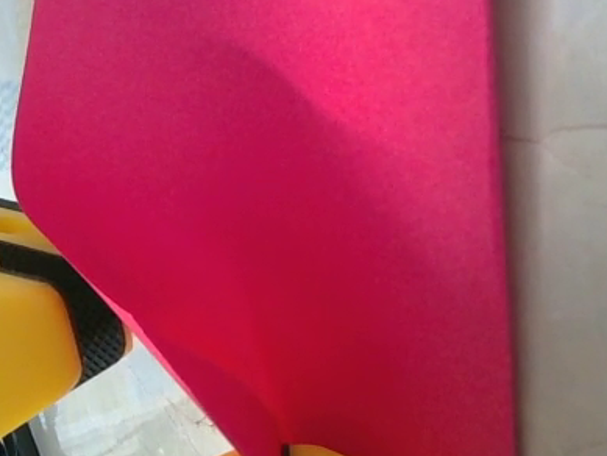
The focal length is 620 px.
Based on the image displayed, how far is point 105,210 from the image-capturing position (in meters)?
0.10

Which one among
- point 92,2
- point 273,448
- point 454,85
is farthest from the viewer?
point 92,2

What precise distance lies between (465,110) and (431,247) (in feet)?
0.05

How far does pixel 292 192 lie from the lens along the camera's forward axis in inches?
3.31

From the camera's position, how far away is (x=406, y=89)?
0.07 meters

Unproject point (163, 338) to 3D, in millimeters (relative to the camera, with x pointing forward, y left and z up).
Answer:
(89, 21, -16)

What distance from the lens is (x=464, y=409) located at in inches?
2.73

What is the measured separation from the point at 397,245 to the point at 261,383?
3.4 centimetres

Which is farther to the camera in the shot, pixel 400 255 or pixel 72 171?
pixel 72 171

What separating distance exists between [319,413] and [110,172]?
1.99 inches

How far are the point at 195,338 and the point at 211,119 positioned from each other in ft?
0.11

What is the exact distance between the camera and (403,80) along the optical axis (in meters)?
0.07

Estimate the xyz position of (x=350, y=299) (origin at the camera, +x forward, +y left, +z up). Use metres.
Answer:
(0.079, -0.006, -0.009)

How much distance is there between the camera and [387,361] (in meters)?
0.08

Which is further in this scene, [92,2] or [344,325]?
[92,2]

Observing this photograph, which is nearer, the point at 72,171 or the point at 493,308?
the point at 493,308

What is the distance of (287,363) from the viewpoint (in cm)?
9.0

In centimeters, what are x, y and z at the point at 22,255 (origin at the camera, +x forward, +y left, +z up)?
(9.5, 4.5, -0.4)

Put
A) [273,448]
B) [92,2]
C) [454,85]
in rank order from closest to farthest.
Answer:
[454,85], [273,448], [92,2]

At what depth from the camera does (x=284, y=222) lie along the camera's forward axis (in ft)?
0.28

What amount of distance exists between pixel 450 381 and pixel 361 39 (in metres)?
0.04

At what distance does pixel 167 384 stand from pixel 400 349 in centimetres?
9.6

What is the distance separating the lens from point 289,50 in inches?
3.15
